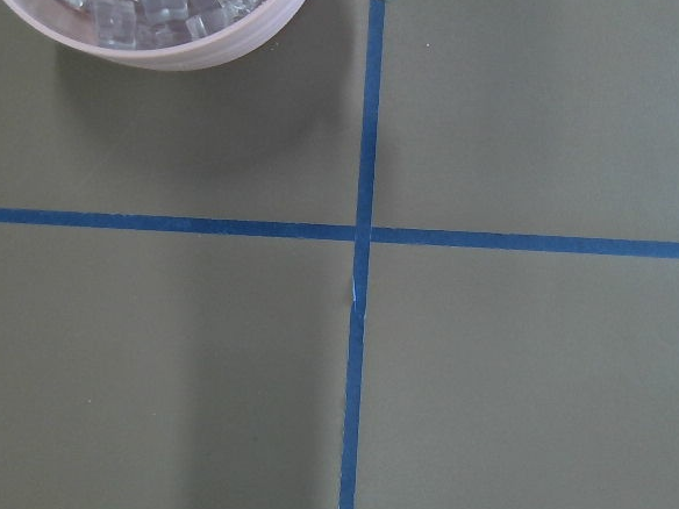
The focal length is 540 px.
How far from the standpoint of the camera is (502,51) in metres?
0.343

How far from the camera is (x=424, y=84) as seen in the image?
0.347 metres

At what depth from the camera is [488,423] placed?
341 mm

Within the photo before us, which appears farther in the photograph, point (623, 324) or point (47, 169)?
point (47, 169)

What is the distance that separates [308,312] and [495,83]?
190 millimetres

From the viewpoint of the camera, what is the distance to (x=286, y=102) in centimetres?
35.5

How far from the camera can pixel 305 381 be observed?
0.352 meters

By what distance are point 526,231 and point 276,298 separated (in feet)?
0.546

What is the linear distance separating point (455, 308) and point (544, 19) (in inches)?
7.61

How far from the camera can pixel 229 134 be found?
35.8 cm

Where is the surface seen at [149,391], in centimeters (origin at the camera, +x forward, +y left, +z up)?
(36.1, 12.7, -9.2)

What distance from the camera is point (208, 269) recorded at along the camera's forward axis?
35.8 centimetres

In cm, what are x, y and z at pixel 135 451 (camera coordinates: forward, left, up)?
(36.1, 13.7, -13.2)

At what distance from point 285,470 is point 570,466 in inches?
7.13

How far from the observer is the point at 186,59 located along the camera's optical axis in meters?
0.278

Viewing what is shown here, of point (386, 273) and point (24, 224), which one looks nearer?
point (386, 273)

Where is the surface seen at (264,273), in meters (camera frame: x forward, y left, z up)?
(0.355, 0.049, -0.013)

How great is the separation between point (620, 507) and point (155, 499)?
0.300m

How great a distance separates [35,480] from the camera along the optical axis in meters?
0.367

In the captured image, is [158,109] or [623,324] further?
[158,109]

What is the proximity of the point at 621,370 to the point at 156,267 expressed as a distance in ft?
1.006
